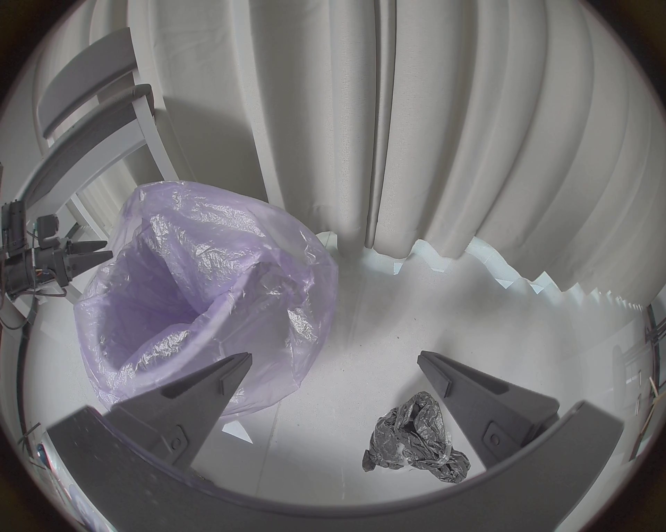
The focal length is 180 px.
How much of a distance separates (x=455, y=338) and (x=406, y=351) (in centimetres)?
11.1

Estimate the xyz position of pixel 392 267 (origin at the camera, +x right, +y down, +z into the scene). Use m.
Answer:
(0.144, 0.002, 0.418)

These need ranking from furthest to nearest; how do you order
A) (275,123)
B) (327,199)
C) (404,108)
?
(327,199) → (275,123) → (404,108)

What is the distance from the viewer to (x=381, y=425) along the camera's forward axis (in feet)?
0.550

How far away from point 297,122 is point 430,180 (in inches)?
9.55

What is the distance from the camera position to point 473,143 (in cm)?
22.2

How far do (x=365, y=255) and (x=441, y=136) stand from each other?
299 millimetres

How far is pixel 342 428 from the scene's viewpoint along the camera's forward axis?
222 millimetres

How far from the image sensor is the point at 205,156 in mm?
309

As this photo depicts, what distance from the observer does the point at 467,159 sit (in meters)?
0.247

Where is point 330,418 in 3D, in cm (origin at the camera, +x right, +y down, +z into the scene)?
(-0.2, 24.4, 23.4)

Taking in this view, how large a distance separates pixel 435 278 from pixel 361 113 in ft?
1.223

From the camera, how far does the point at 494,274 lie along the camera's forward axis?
38.8cm

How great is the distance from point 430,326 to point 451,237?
0.200 metres

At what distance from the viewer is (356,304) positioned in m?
0.366

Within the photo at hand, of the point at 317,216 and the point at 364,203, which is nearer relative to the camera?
the point at 364,203

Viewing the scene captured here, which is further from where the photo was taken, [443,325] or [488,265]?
[488,265]

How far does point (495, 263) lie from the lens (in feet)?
1.330

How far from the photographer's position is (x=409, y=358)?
290 millimetres

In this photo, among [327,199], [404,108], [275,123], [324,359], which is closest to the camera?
[404,108]

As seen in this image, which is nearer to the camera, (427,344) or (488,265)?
(427,344)

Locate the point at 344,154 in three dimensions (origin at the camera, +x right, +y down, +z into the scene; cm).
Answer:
(1.9, -16.9, 24.5)

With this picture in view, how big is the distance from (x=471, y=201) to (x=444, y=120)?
16.9 centimetres
